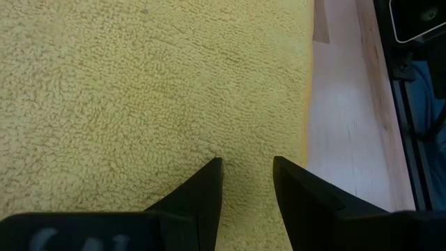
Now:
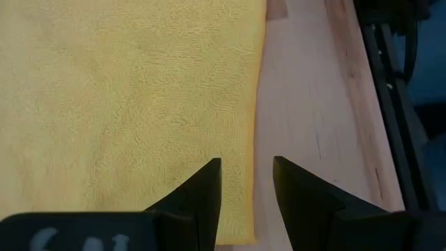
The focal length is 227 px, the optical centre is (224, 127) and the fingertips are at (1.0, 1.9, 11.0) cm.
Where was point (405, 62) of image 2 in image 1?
[426, 126]
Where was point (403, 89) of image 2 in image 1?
[422, 149]
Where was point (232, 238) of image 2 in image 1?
out of view
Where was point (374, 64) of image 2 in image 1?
[401, 121]
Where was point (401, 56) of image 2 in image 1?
[421, 118]
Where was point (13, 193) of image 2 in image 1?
out of view
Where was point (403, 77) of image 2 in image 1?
[422, 138]
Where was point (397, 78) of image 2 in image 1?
[418, 139]
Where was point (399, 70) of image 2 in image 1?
[420, 131]
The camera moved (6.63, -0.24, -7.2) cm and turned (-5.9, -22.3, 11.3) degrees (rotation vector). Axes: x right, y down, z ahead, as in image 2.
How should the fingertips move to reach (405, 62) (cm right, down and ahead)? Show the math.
Same point in image 1: (426, 126)
Lens distortion: small
Corrected for the turn = (426, 126) rotated by (5.9, 22.3, -11.3) degrees = (686, 11)
Parallax in x = 686 − 405 = 281 px
Pixels from centre = 686 − 224 = 462 px
Depth = (focal length × move right − pixels from centre × move ahead) / parallax = (227 × 6.63 − 462 × (-7.2)) / 281 = (1505.01 − (-3326.4)) / 281 = 4831.41 / 281 = 17.2 cm
Right of the camera ≈ 14.0 cm
Down from the camera ≈ -5.0 cm
From the fingertips = (right, down, depth) − fingertips = (14.0, -5.0, 17.2) − (1.0, 1.9, 11.0) = (13.0, -6.9, 6.2) cm
Between the fingers? no
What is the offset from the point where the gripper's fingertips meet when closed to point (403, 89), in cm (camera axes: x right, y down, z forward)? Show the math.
Same point in image 1: (422, 149)
Lens distortion: small
Corrected for the turn = (422, 149) rotated by (5.9, 22.3, -11.3) degrees = (677, 53)
Parallax in x = 677 − 403 = 274 px
Pixels from centre = 677 − 224 = 453 px
Depth = (focal length × move right − pixels from centre × move ahead) / parallax = (227 × 6.63 − 453 × (-7.2)) / 274 = (1505.01 − (-3261.6)) / 274 = 4766.61 / 274 = 17.4 cm
Right of the camera ≈ 13.9 cm
Down from the camera ≈ -3.0 cm
From the fingertips = (right, down, depth) − fingertips = (13.9, -3.0, 17.4) − (1.0, 1.9, 11.0) = (12.9, -4.9, 6.4) cm
Between the fingers? no
